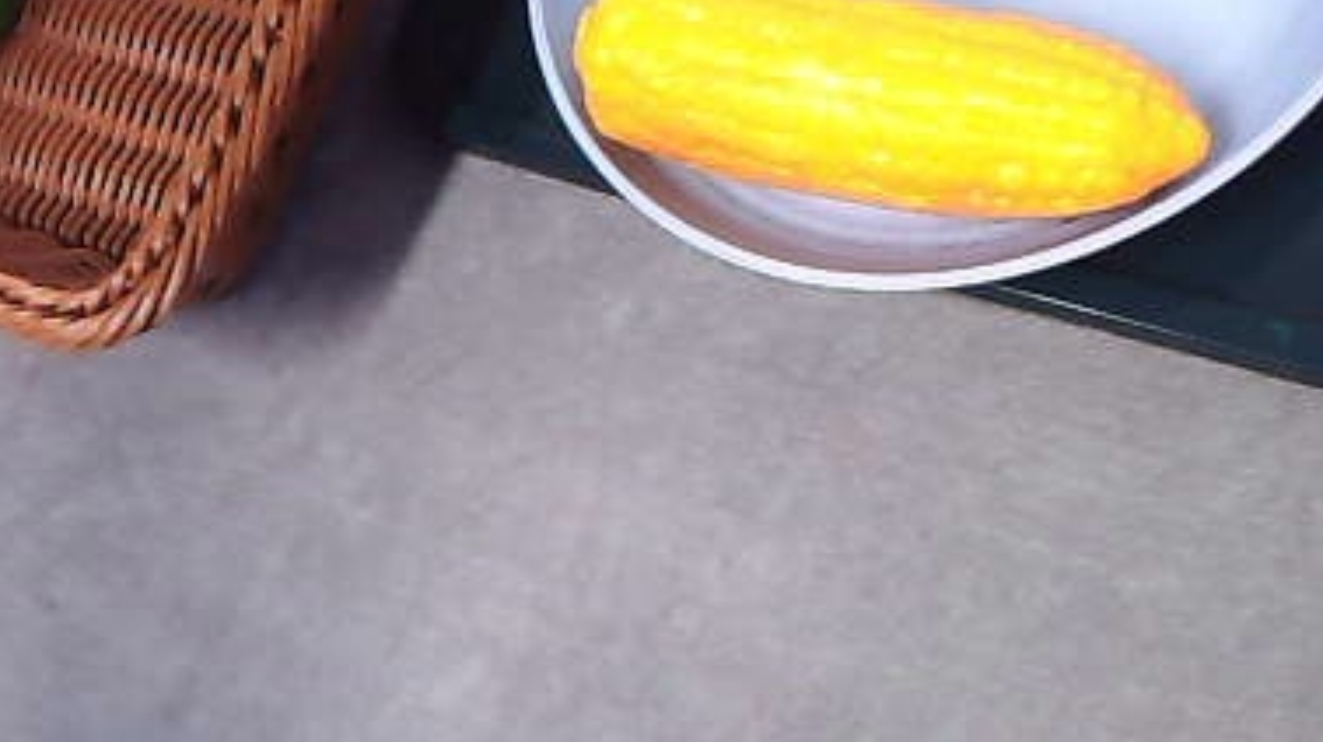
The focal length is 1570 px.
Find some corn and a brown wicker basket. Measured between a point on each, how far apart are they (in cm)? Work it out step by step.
Corn: pixel (915, 103), depth ≈ 32.7 cm
Brown wicker basket: pixel (82, 180), depth ≈ 44.9 cm
Gap across the image ≈ 21.0 cm
Depth gap = 44.9 - 32.7 = 12.2 cm
Straight-line distance = sqrt(gap across the image^2 + depth gap^2) = sqrt(21.0^2 + 12.2^2) = 24.3 cm
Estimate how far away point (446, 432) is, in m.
0.399
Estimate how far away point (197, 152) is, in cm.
37.3
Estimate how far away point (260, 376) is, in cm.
42.4
